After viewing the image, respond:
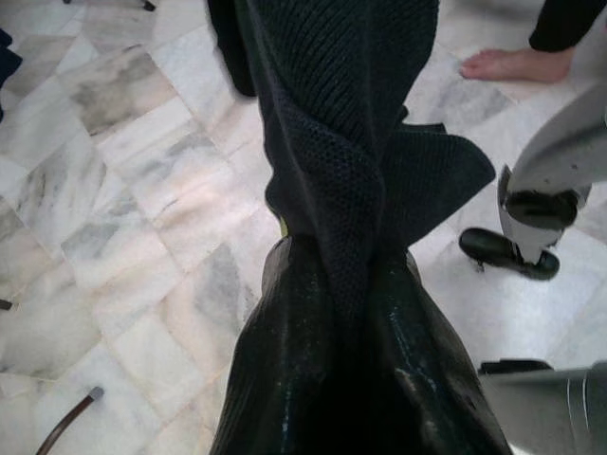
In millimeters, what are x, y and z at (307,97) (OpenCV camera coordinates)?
(0, -21, 64)

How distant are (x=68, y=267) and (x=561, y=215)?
1.116 m

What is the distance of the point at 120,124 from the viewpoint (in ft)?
3.733

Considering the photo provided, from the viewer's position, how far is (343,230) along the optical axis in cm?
6.3

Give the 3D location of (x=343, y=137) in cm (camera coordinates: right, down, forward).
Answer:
(0.6, -1.4, 6.2)

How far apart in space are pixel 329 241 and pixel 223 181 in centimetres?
96.5

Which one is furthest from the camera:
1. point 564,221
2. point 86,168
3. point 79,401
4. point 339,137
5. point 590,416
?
point 86,168

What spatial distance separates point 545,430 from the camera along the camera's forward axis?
0.972 ft

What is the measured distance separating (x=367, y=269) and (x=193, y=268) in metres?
0.928

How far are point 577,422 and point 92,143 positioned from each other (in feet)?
4.160

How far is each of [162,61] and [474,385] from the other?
1.322 metres

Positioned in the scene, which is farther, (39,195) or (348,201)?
(39,195)

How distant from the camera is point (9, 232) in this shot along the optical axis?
1.118 metres

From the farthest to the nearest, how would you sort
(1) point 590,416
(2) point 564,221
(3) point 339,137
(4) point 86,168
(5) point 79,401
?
(4) point 86,168 > (5) point 79,401 > (2) point 564,221 > (1) point 590,416 > (3) point 339,137

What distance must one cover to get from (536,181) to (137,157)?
1007 mm

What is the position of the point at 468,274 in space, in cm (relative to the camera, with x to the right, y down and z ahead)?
(33.9, 10.6, 80.7)

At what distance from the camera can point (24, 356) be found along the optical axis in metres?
0.979

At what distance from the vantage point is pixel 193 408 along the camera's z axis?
0.836 m

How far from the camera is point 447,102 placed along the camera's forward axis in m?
0.951

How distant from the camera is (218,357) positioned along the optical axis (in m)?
0.857

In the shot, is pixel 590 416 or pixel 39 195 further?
pixel 39 195

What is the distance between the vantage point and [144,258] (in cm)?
98.2

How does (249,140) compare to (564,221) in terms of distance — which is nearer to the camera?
(564,221)
